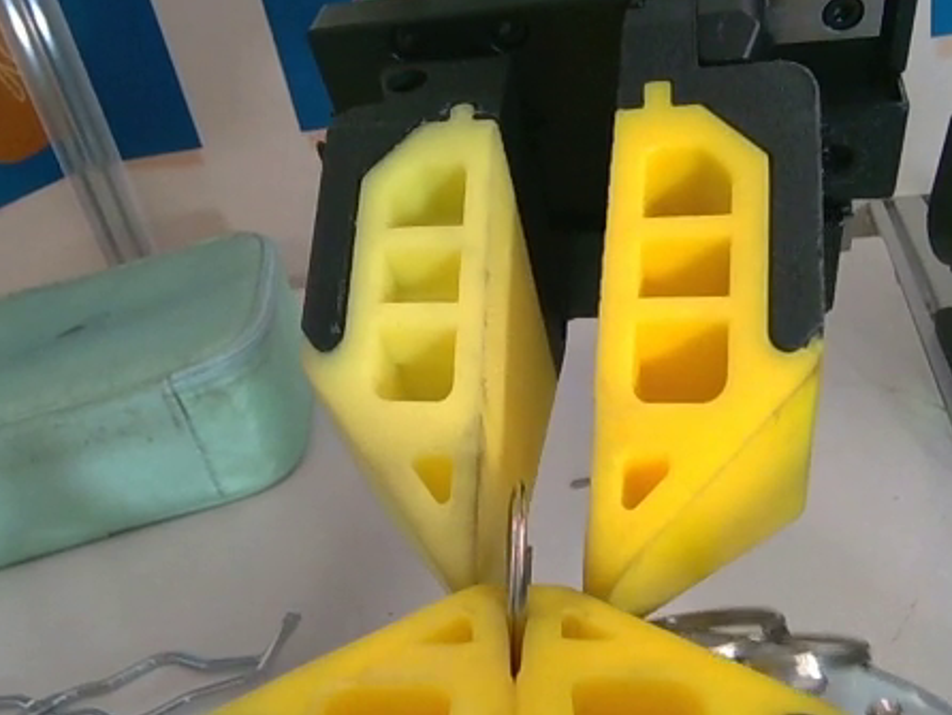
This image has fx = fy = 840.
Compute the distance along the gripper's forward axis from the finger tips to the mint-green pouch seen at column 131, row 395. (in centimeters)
31.9 centimeters
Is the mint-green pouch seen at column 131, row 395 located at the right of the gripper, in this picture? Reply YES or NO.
NO
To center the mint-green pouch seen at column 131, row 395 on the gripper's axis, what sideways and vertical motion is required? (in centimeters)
20.6 centimeters to the left, 16.0 centimeters down
